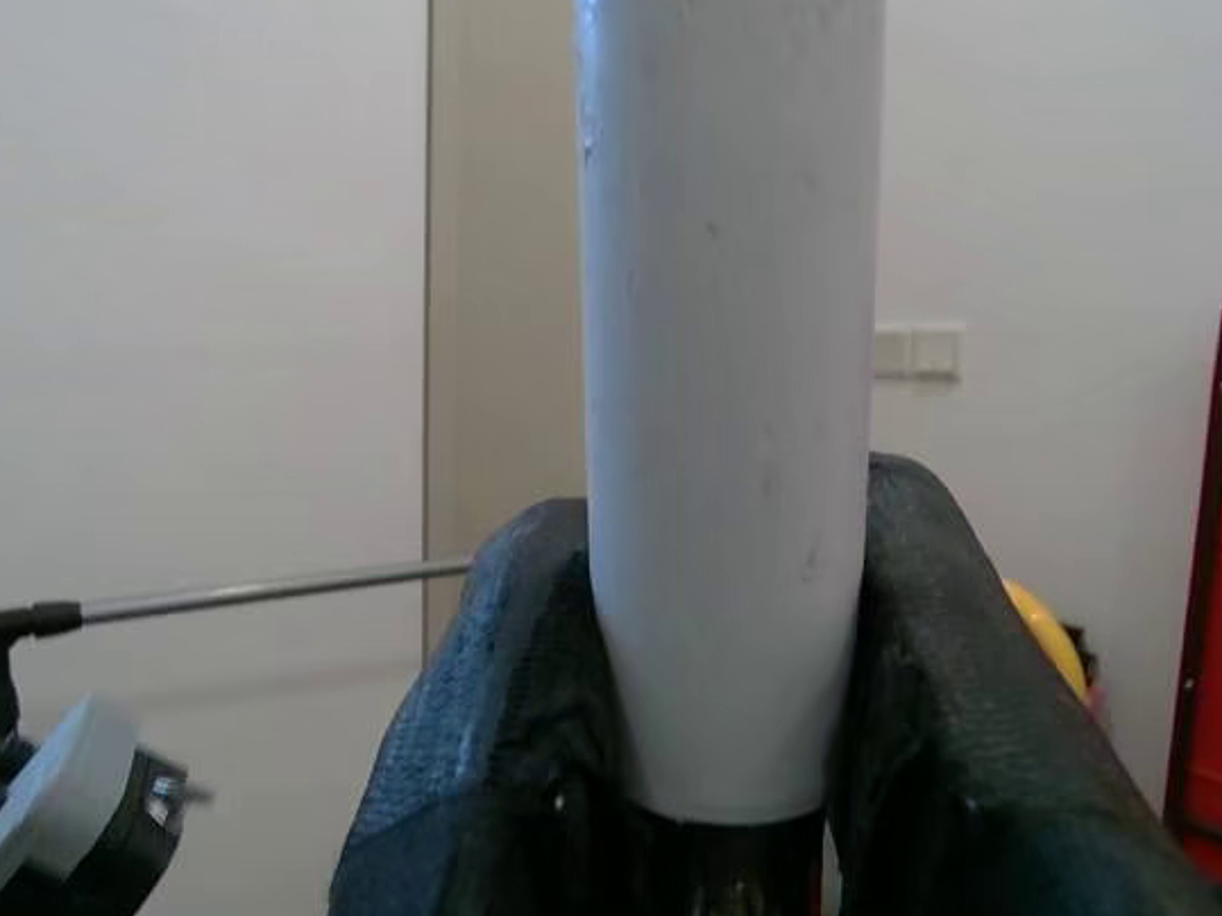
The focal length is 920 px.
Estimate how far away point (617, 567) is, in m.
0.069
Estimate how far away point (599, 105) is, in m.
0.063
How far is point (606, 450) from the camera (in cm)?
6.9
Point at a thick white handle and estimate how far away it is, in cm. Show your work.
Pixel: (728, 345)
Opposite edges: (586, 357), (871, 357)
Apparent size = 871 − 586 = 285 px
True size ≈ 2.1 cm
Distance = focal length × true size ÷ apparent size = 920 × 2.1 ÷ 285 = 6.8 cm
